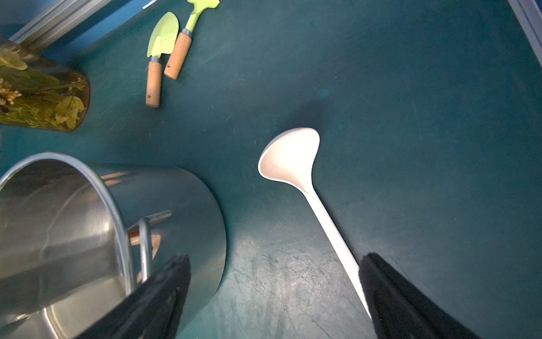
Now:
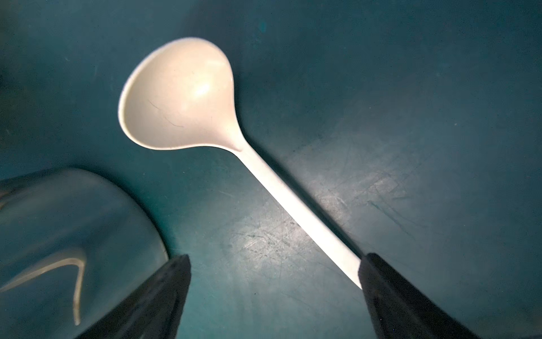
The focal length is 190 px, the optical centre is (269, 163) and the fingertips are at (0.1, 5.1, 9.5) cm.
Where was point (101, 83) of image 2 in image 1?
[228, 126]
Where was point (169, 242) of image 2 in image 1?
[230, 244]
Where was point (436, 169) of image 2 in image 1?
[441, 246]
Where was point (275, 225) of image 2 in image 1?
[316, 254]
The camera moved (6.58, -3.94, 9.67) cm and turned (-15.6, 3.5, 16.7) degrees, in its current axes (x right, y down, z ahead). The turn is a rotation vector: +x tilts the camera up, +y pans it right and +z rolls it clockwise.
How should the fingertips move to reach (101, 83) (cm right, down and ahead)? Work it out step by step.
Same point in image 1: (228, 126)
Lens distortion: small
Without the rotation = (228, 126) rotated by (15.6, -3.5, -16.7) degrees = (194, 85)
Disparity in x = 194 - 101 = 93 px
Pixels from centre = 194 - 269 = -75 px
Depth = (focal length × move right - pixels from centre × move ahead) / disparity = (190 × 6.58 - (-75) × 9.67) / 93 = (1250.2 - (-725.25)) / 93 = 1975.45 / 93 = 21.2 cm
Right of the camera ≈ -18.8 cm
Down from the camera ≈ -8.3 cm
From the fingertips = (right, down, depth) - fingertips = (-18.8, -8.3, 21.2) - (0.1, 5.1, 9.5) = (-18.9, -13.4, 11.7) cm
Between the fingers? no
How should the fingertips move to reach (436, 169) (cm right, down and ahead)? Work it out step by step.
Same point in image 1: (441, 246)
Lens distortion: small, but non-square pixels can throw off triangulation
Depth ≈ 16.2 cm
Right of the camera = (x - centre x) × depth / focal length = (436 - 269) × 16.2 / 190 = 14.2 cm
Down from the camera = (y - centre y) × depth / focal length = (169 - 163) × 16.2 / 190 = 0.5 cm
From the fingertips = (right, down, depth) - fingertips = (14.2, 0.5, 16.2) - (0.1, 5.1, 9.5) = (14.1, -4.6, 6.7) cm
Between the fingers? no
